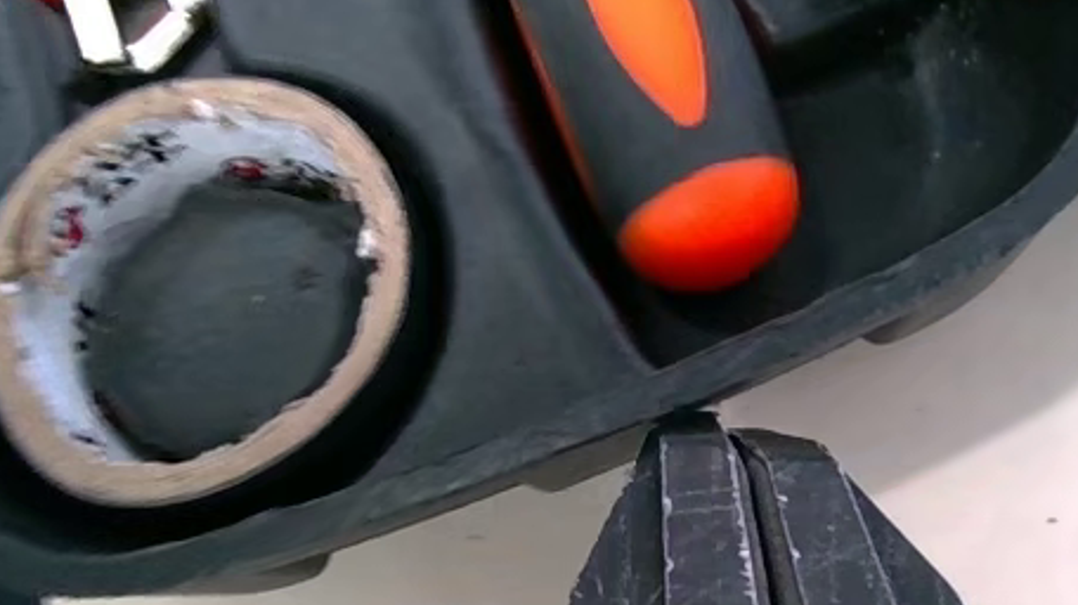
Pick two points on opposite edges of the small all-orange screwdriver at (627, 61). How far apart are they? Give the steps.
Physical size ≈ 2.5 cm
Opposite edges: (549, 94), (739, 16)
Size in pixels = √((739 - 549)² + (94 - 16)²) = 205 px
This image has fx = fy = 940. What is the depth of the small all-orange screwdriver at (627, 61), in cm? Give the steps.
Distance = focal length × physical size / size in pixels = 940 × 2.5 / 205 = 11.5 cm
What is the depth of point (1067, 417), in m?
0.120
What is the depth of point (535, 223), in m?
0.111
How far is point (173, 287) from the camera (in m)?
0.118
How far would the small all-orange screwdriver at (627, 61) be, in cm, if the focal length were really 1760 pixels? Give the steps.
Distance = focal length × physical size / size in pixels = 1760 × 2.5 / 205 = 21.5 cm
